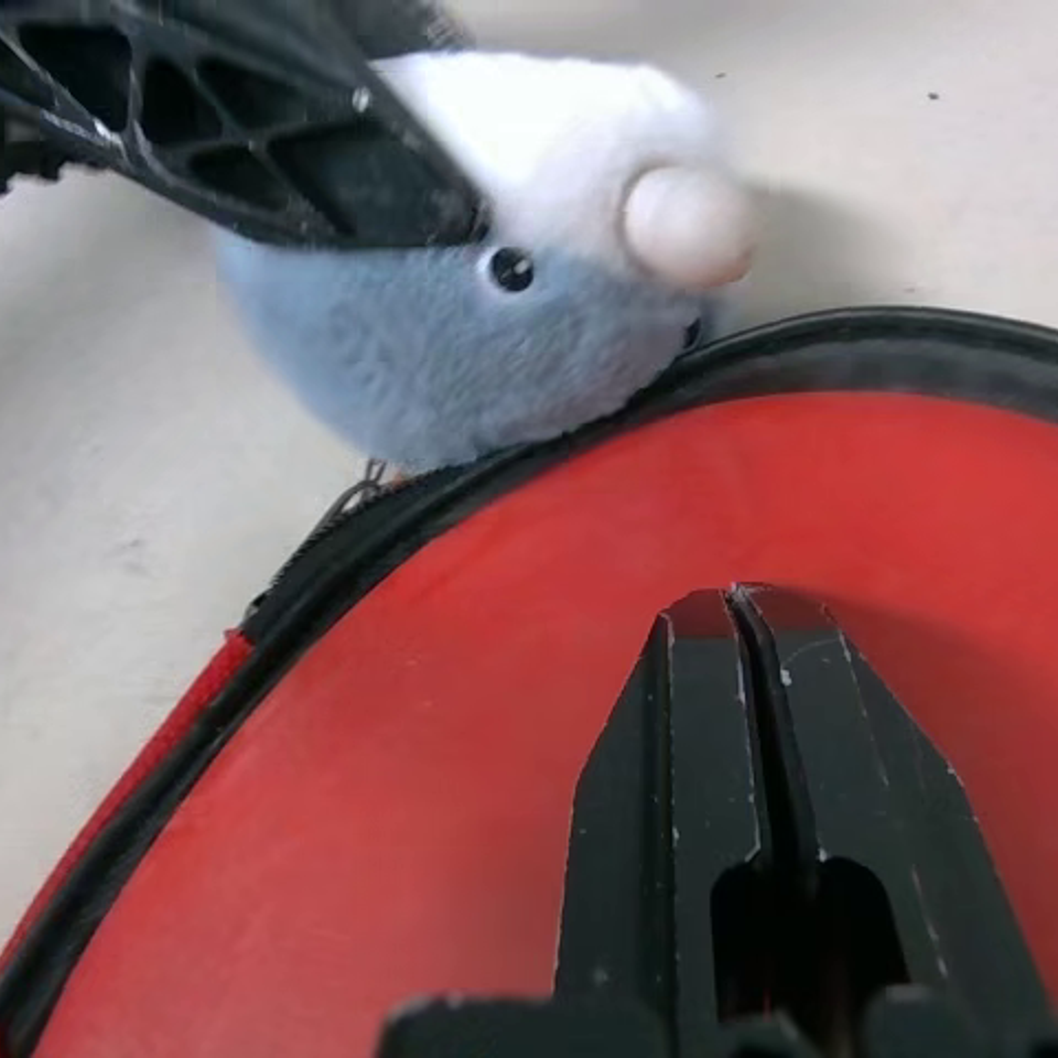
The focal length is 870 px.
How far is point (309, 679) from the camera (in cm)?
12.3
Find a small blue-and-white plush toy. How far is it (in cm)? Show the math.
Location: (441, 358)
Edge pixels: (333, 429), (658, 72)
Apparent span = √((658 - 333)² + (429 - 72)²) = 483 px
Real span ≈ 6.8 cm
Depth = focal length × real span / apparent span = 870 × 6.8 / 483 = 12.2 cm
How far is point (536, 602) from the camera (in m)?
0.12
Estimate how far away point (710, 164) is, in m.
0.12
